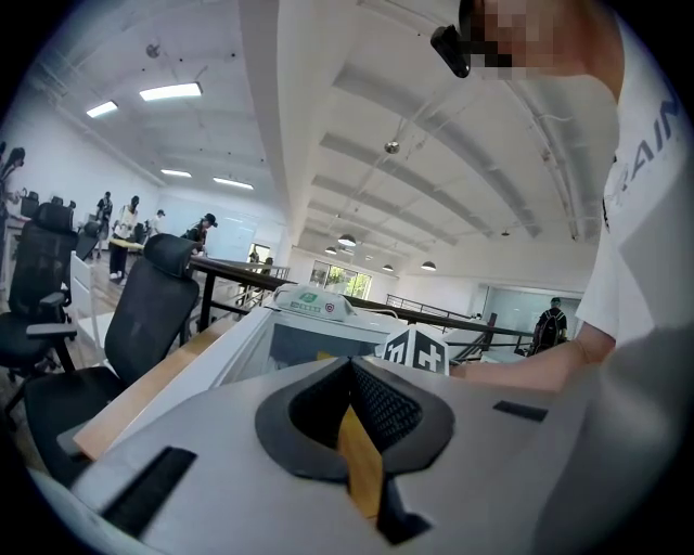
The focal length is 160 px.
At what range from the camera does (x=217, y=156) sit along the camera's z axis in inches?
130.21

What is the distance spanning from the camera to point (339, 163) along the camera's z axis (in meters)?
3.32

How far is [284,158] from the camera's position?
1.52 m

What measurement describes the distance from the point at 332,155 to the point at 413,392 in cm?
410.1

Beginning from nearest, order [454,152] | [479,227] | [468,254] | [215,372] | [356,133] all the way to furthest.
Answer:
1. [215,372]
2. [454,152]
3. [356,133]
4. [479,227]
5. [468,254]

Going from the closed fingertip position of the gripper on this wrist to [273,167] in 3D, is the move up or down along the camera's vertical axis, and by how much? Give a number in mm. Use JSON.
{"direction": "up", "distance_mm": 1366}

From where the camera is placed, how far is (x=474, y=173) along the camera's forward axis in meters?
2.40

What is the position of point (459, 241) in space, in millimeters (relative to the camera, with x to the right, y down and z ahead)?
(3940, -1267, 5141)

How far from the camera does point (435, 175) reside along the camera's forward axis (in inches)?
114.73

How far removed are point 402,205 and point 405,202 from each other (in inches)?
8.04

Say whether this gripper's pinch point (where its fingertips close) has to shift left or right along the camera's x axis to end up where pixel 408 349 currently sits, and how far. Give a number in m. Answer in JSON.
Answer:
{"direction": "right", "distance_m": 0.065}

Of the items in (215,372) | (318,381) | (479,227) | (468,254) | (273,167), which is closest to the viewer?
(318,381)

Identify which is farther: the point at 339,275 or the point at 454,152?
the point at 339,275

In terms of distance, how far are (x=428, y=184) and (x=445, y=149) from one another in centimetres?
115.7

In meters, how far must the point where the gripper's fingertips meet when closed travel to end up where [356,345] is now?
0.39

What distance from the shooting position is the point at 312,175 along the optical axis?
12.563ft

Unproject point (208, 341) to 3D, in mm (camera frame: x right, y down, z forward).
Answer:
(-546, 256, 499)

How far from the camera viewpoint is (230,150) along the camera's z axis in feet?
10.06

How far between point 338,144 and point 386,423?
12.742 ft

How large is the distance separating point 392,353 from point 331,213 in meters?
5.58

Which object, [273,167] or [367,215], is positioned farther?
[367,215]

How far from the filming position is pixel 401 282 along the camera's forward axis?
6.04m

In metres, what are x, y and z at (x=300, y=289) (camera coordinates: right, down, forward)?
(-0.106, 0.030, 0.352)

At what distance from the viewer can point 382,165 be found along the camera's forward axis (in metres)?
3.10

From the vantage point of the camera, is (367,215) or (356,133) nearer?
(356,133)

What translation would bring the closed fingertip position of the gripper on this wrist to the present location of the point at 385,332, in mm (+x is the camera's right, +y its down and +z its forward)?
(83, 85, 278)

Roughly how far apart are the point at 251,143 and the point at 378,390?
4.86m
